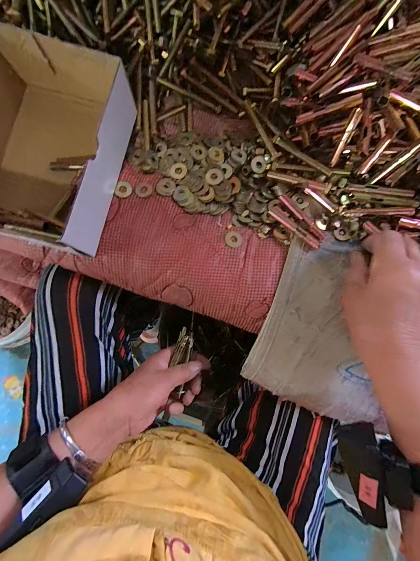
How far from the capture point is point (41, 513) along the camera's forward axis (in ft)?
0.669

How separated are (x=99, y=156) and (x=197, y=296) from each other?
0.168 meters

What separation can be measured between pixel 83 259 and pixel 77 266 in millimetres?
14

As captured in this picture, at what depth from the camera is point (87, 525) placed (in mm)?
186

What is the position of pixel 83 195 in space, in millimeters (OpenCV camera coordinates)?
(-112, -75, 236)

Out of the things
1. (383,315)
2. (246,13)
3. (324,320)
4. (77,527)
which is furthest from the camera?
(246,13)

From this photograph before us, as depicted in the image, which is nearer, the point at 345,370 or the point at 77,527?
the point at 77,527

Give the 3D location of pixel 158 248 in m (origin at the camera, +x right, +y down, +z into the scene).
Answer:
(-0.056, -0.035, 0.292)

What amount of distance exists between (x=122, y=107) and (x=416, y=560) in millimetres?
449

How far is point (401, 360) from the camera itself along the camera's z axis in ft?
0.723

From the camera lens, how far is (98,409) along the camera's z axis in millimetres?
276

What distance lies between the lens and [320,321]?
0.915 feet

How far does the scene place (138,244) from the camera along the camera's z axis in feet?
0.958

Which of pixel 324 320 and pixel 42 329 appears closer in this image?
pixel 324 320

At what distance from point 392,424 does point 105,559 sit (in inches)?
9.05

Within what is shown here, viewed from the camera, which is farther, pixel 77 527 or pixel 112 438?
pixel 112 438

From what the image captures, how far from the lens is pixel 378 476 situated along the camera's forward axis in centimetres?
20.5

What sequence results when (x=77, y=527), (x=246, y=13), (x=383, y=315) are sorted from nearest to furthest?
1. (x=77, y=527)
2. (x=383, y=315)
3. (x=246, y=13)

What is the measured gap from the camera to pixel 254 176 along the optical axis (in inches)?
12.62

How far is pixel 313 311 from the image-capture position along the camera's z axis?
28.1cm

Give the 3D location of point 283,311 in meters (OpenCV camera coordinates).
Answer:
(0.078, 0.033, 0.284)

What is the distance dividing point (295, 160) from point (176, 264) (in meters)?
0.189

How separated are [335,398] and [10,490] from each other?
324 mm
